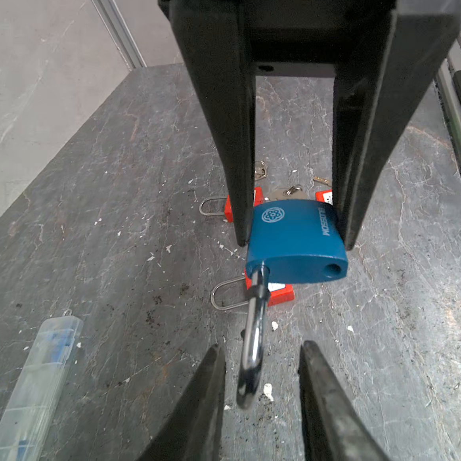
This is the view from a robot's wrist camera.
Edge to edge, how wide is the blue padlock at column 295, row 240?
[1] 2.1 centimeters [2] 5.8 centimeters [3] 3.5 centimeters
Answer: [3] 3.5 centimeters
the depth at the blue padlock at column 295, row 240?
[1] 21.6 centimeters [2] 47.4 centimeters [3] 9.9 centimeters [4] 103.9 centimeters
Answer: [3] 9.9 centimeters
